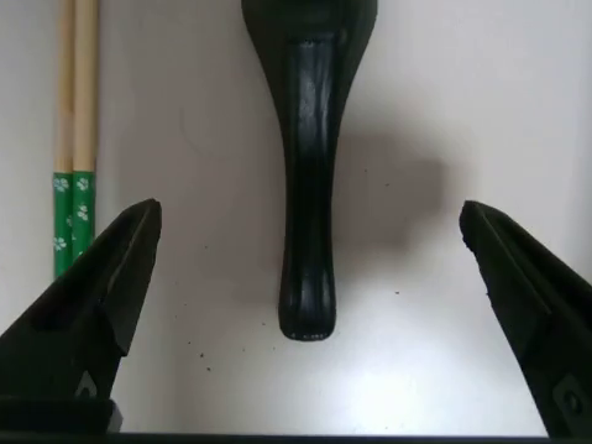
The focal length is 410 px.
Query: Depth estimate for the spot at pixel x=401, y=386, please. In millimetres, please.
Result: 172 mm or so.
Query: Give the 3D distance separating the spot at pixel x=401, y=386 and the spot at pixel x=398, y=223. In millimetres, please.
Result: It's about 69 mm.
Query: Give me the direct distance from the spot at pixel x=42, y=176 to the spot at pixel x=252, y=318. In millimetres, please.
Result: My estimate is 101 mm.
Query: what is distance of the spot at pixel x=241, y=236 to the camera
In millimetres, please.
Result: It's roughly 163 mm from the lens.
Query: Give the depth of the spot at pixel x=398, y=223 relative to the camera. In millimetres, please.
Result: Close to 165 mm.
